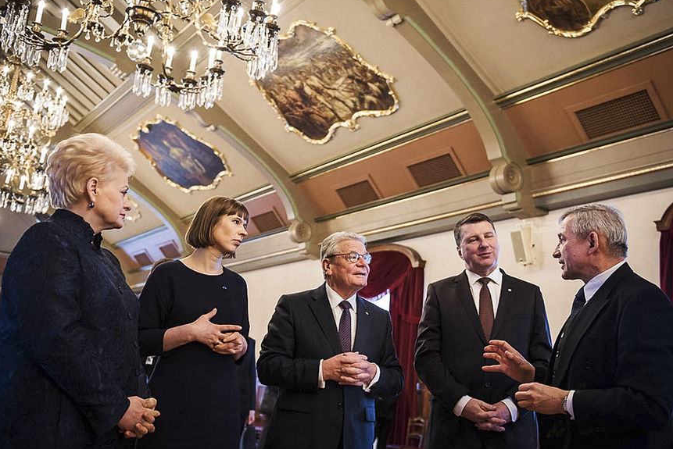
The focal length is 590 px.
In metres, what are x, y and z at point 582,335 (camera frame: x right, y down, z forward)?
(0.91, 0.41, 2.20)

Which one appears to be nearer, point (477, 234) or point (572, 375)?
point (572, 375)

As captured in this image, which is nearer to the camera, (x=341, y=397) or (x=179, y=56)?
(x=341, y=397)

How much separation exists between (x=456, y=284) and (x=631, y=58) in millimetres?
4123

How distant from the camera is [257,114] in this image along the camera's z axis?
9544mm

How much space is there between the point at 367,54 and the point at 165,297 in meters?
5.72

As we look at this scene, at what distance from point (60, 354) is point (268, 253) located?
1010 cm

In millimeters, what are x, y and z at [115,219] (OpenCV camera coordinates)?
(-752, -19, 2011)

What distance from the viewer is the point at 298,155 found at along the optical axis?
992 centimetres

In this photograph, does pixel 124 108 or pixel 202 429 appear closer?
pixel 202 429

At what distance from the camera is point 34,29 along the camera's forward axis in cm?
460

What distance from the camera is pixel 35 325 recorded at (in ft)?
5.52

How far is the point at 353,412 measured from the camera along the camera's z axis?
106 inches

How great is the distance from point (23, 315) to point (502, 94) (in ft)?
20.8

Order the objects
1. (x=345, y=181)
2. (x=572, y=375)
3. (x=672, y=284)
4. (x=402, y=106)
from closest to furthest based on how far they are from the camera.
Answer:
(x=572, y=375) < (x=672, y=284) < (x=402, y=106) < (x=345, y=181)

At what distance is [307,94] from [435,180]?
7.30 ft

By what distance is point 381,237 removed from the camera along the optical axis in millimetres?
9453

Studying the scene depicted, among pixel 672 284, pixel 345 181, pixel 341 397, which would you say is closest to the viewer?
pixel 341 397

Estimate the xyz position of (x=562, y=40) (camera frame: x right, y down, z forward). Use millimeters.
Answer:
(2322, -1896, 6158)

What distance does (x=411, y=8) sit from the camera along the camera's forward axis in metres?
6.44

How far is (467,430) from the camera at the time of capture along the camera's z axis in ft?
8.67

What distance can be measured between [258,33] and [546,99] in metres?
3.70

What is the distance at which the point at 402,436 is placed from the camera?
27.6 ft
